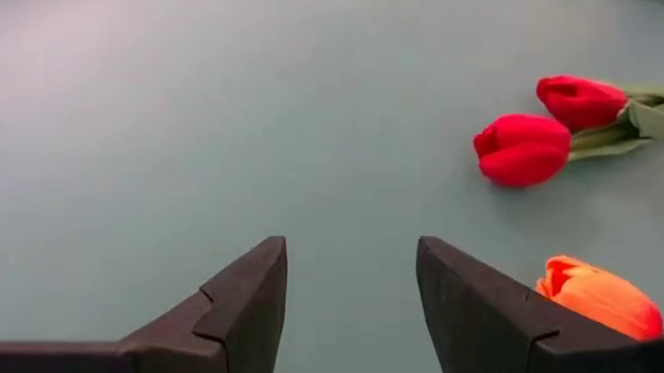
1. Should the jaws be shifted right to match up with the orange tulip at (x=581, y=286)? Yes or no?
Yes.
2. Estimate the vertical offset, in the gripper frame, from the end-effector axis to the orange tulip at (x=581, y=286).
Shift 3.4 centimetres down.
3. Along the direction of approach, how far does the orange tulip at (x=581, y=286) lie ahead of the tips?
3.9 centimetres ahead.
